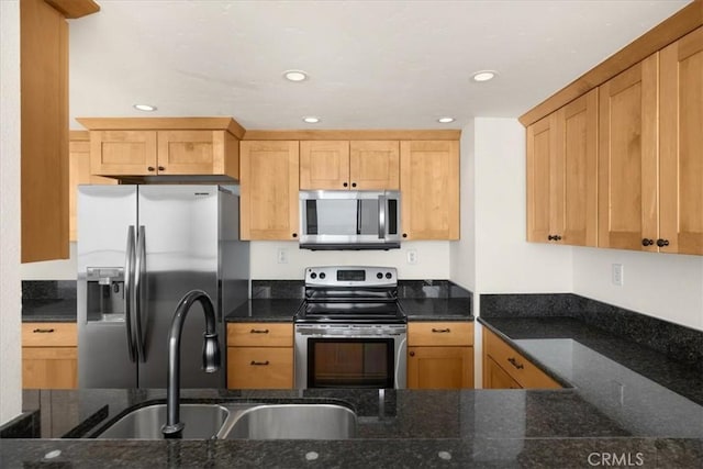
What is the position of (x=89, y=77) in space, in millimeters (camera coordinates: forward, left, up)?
(1869, 1347, 808)

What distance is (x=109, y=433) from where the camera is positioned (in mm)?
1035

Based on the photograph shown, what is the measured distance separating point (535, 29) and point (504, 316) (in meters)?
1.80

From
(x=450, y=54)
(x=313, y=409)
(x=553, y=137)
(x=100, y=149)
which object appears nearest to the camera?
(x=313, y=409)

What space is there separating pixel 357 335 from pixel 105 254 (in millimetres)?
1734

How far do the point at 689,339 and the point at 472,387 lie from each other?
1.25 m

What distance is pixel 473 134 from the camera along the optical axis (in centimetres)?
256

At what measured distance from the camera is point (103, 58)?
66.2 inches

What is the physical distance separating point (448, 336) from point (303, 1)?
216 centimetres

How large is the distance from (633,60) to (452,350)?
1909 millimetres

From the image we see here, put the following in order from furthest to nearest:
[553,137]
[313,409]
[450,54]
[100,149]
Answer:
1. [100,149]
2. [553,137]
3. [450,54]
4. [313,409]

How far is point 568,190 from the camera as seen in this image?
6.77 ft

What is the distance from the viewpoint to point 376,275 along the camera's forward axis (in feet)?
9.94

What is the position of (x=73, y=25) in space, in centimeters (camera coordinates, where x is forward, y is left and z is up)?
(140, 107, 80)

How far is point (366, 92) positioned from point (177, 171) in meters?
1.49

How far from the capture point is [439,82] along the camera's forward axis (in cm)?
194

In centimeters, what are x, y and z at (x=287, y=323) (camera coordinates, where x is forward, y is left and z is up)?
(255, 45, -62)

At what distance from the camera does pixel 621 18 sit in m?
1.36

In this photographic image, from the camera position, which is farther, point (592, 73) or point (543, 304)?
point (543, 304)

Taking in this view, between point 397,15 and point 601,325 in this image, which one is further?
point 601,325

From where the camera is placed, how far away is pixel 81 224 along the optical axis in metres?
2.36

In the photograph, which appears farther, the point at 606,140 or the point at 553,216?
the point at 553,216

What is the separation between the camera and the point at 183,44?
1.55m
